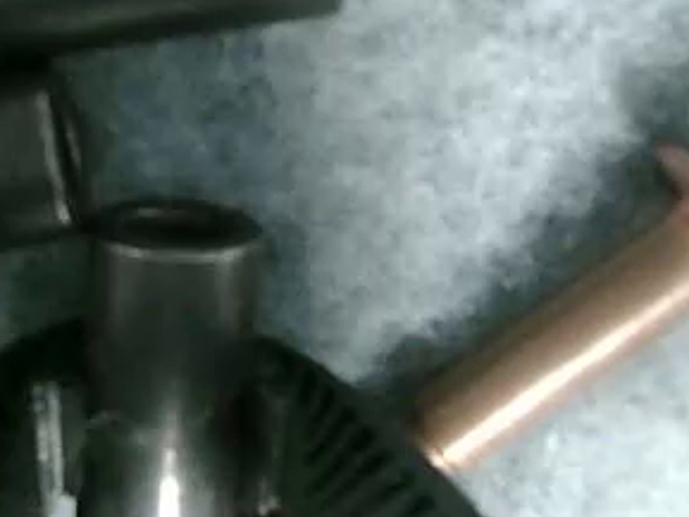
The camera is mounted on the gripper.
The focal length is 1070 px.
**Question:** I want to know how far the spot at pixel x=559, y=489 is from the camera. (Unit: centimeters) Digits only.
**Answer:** 12.6

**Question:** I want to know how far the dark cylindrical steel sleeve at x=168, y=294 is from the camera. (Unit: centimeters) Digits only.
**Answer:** 9.7

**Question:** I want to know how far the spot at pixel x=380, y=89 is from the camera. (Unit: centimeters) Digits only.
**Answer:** 11.0

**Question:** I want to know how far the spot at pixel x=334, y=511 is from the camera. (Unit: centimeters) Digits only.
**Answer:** 9.6

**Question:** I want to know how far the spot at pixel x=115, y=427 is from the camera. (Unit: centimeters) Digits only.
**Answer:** 10.2

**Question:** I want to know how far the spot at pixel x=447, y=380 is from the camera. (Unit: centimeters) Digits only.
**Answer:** 11.5

